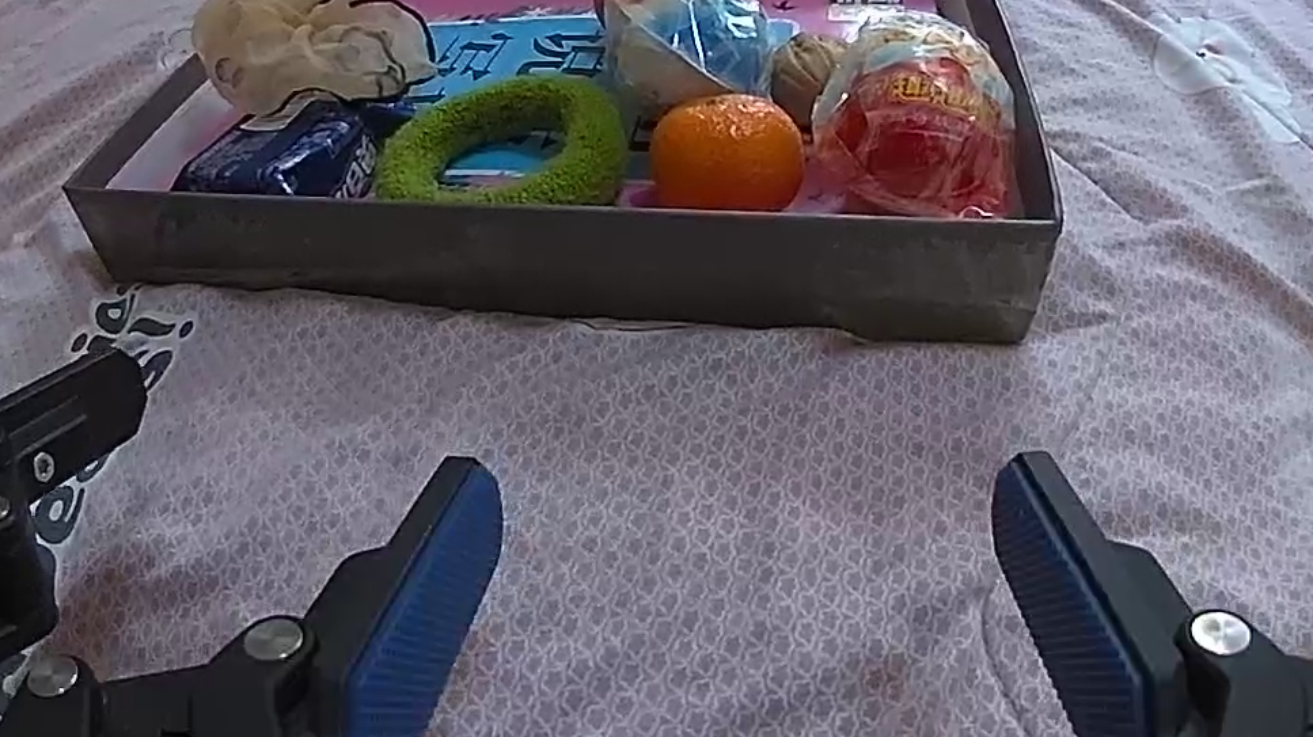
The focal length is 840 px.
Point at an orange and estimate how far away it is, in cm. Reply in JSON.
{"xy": [727, 152], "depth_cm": 21.0}
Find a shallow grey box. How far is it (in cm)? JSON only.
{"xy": [748, 269], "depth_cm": 19.4}
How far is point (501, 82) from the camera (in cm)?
25.3
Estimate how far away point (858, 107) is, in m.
0.204
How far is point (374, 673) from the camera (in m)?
0.070
